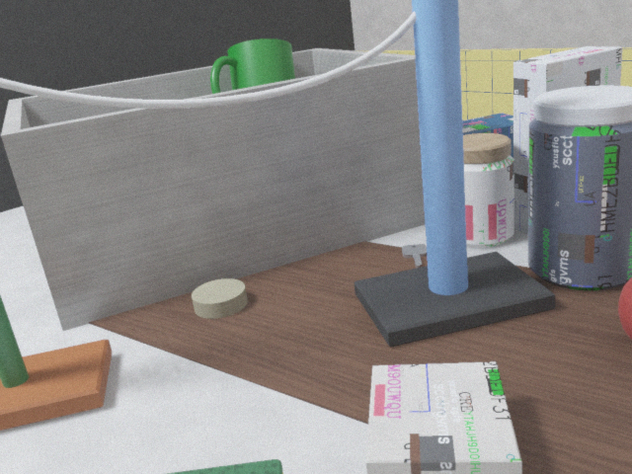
**Distance between the cap at (219,298) and the jar at (581,188) please
(Unit: cm)**
29.2

**Which object, the box at (439,421) or the cap at (219,298), has more distance to the camera?**
cap

**Compare the depth of the surface at (291,326) and the surface at (111,413); which is closer to the camera?**
surface at (111,413)

**Which is at less depth: the surface at (158,183) or the surface at (568,347)?**
surface at (568,347)

**With the surface at (609,143) as zero, what's the depth of the surface at (318,244) (cm)?**
17.6

**What is the depth value of the jar at (581,188) (cm)?**
44.4

**how far is the box at (439,421) from the surface at (609,143) in real life
(Unit: cm)**
23.9

**What's the camera depth reading for the surface at (33,347) (cm)?**
50.6

